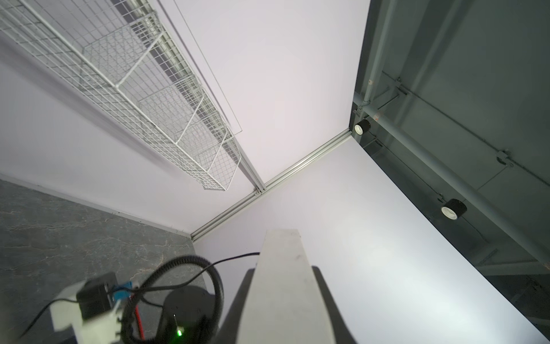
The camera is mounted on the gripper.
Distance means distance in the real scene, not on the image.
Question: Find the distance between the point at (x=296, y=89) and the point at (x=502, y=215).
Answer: about 2423 millimeters

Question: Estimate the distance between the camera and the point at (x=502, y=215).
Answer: about 1792 millimeters

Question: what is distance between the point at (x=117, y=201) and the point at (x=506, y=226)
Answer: about 2845 millimeters

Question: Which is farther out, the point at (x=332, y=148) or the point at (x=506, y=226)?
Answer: the point at (x=506, y=226)

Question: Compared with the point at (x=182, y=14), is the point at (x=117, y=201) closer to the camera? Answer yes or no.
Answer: no

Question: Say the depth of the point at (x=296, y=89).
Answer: about 616 millimeters

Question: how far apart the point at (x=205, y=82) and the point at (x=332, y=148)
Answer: about 758 millimeters

